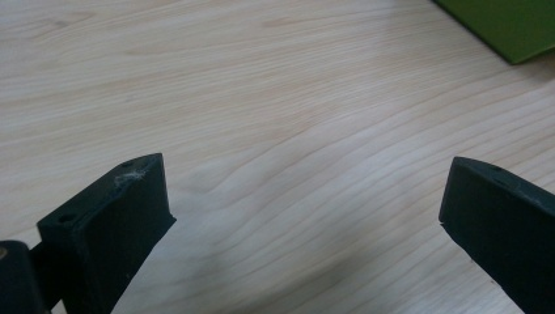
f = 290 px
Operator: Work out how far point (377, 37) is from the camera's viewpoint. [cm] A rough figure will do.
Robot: 20
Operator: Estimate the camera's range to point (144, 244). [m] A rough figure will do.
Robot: 0.08
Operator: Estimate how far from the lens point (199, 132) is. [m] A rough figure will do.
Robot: 0.15
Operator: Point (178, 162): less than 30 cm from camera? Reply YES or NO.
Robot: YES
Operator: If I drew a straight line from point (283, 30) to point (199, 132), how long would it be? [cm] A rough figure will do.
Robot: 10
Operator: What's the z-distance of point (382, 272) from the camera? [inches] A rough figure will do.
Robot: 5
